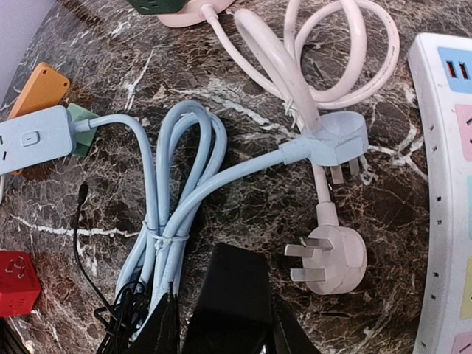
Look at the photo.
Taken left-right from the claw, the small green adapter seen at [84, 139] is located 143mm to the left.
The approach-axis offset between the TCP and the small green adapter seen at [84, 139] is 151mm.
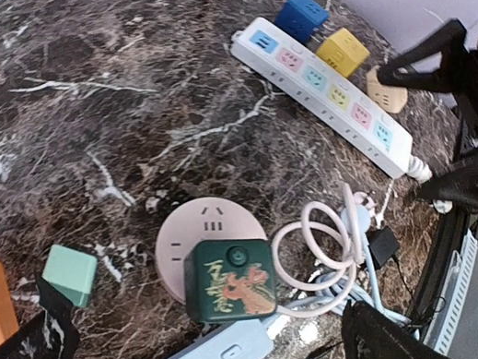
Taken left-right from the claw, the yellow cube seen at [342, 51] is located 187mm to the right.
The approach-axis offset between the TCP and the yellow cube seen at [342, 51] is 374mm.
